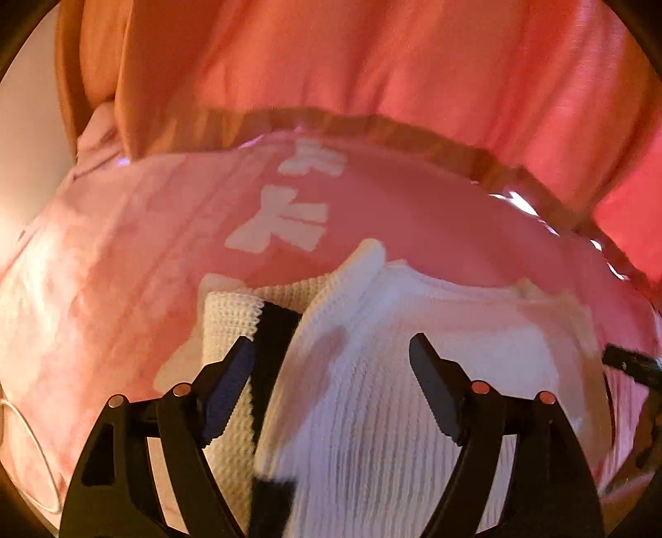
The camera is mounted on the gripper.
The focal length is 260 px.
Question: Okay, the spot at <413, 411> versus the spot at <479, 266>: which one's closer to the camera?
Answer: Pretty sure it's the spot at <413, 411>.

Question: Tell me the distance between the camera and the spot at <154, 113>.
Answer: Approximately 23.6 centimeters.

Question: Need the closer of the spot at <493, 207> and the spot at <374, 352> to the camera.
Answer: The closer one is the spot at <374, 352>.

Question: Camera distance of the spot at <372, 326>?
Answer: 19.1 centimeters or so.

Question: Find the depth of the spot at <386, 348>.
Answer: It's about 18.1 centimeters away.

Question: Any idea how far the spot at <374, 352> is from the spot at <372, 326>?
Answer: approx 2.2 centimeters

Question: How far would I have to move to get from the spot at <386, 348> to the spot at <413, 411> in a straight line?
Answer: That's roughly 5.2 centimeters.

